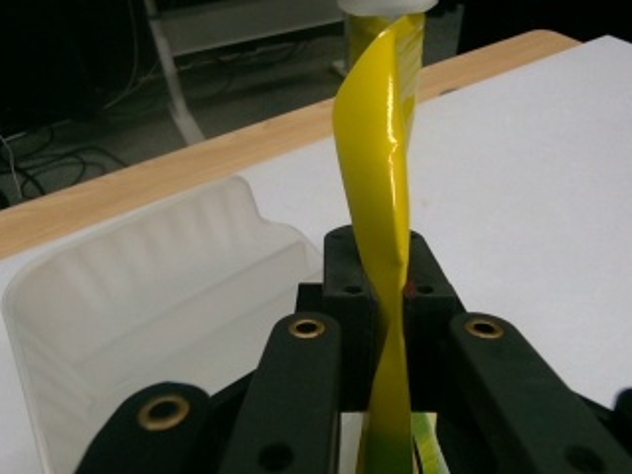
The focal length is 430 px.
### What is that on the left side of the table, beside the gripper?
A translucent plastic tub

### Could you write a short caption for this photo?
A black robotic gripper holds a thin yellow packet upright over a white-covered table.

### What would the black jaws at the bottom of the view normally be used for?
They are used for grasping and holding objects.

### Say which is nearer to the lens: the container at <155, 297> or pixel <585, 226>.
the container at <155, 297>

